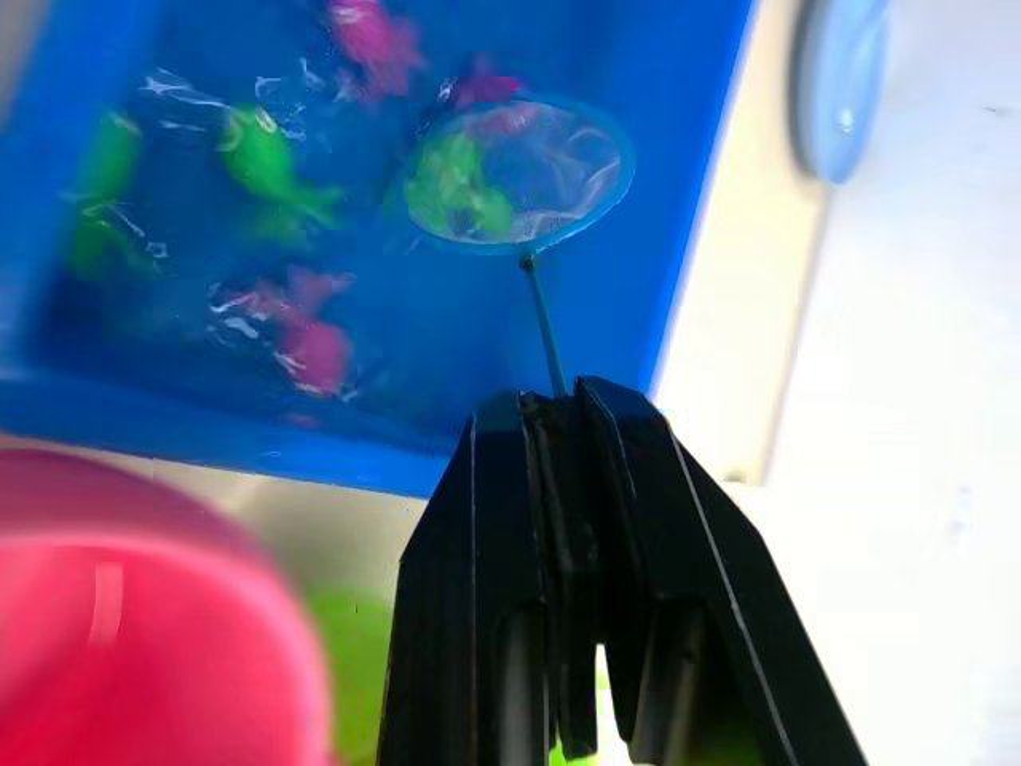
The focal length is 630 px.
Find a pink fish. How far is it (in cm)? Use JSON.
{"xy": [313, 350], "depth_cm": 18.5}
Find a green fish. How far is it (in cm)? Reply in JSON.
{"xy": [257, 150], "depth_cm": 16.8}
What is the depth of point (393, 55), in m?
0.196
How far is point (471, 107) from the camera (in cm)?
20.9
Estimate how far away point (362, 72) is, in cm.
18.9
